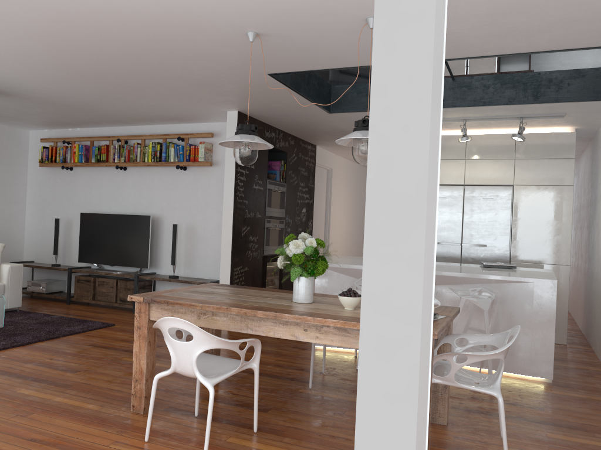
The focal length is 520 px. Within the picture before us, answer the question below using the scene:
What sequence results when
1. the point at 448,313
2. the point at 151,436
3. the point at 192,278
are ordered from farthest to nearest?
the point at 192,278 → the point at 448,313 → the point at 151,436

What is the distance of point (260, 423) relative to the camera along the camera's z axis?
3169 mm

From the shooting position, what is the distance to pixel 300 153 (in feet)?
25.1

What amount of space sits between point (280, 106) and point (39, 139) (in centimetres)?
441

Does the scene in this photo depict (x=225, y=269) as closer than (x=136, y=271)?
Yes

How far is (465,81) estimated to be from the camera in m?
5.25

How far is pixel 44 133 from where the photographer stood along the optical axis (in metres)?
7.89

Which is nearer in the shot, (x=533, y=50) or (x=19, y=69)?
(x=533, y=50)

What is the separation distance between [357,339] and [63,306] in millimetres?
5532

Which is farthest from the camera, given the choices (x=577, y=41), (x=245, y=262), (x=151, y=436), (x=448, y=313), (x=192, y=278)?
(x=192, y=278)

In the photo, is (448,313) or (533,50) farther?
(533,50)

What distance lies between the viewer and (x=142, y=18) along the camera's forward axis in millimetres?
3344

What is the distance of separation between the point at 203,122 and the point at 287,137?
47.0 inches

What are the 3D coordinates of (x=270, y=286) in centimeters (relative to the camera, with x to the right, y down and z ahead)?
(-39, 82, 689)

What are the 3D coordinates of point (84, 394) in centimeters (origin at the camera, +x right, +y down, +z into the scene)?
(-148, 116, 355)

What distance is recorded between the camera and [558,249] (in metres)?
5.99

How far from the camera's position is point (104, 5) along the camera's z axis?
317 centimetres

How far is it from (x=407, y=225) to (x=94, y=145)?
7540mm

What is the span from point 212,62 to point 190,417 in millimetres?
2695

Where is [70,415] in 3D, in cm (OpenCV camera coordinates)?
(-140, 116, 317)

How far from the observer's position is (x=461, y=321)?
4.60 meters

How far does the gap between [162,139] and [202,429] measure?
4.81m

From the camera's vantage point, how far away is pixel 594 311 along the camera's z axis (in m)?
5.81
